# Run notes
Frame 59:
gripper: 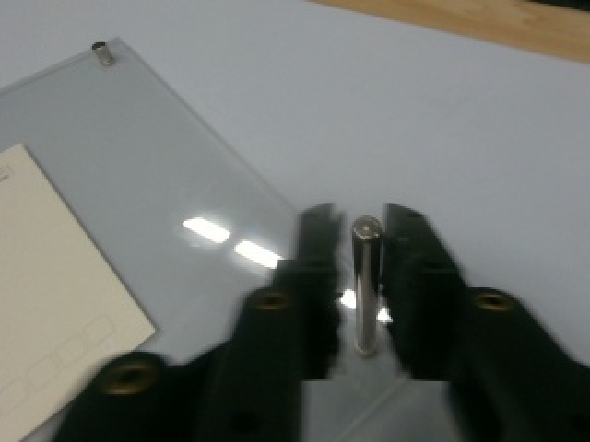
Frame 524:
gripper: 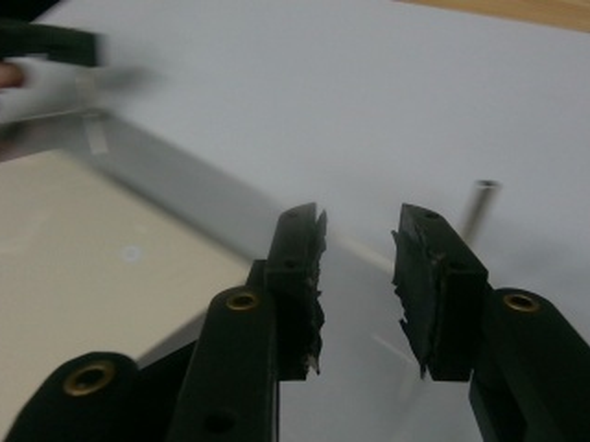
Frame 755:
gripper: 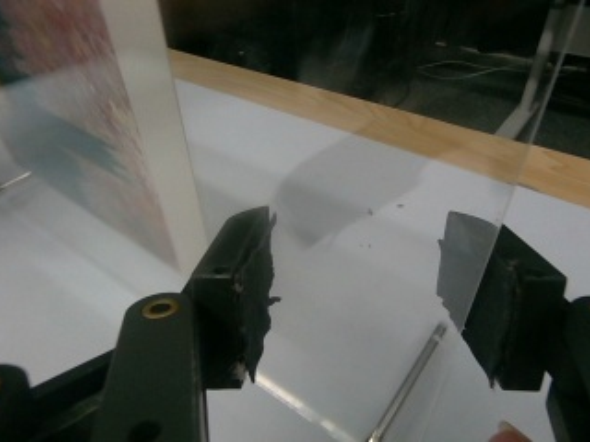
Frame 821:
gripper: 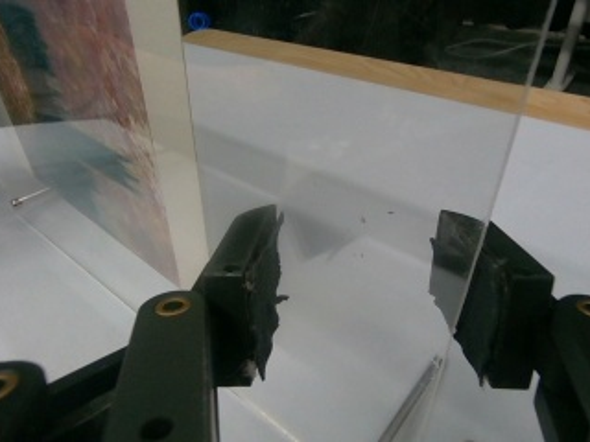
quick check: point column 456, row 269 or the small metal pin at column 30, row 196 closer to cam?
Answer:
Point column 456, row 269 is closer.
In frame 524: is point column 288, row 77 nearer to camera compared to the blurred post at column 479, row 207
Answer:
No
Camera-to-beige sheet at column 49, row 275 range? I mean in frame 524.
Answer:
26.3 centimetres.
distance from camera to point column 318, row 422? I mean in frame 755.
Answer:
It's roughly 17.6 centimetres from the lens.
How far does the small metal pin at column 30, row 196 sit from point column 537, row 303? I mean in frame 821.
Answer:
Roughly 37.4 centimetres.
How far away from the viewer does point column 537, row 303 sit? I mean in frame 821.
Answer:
7.1 centimetres, roughly.
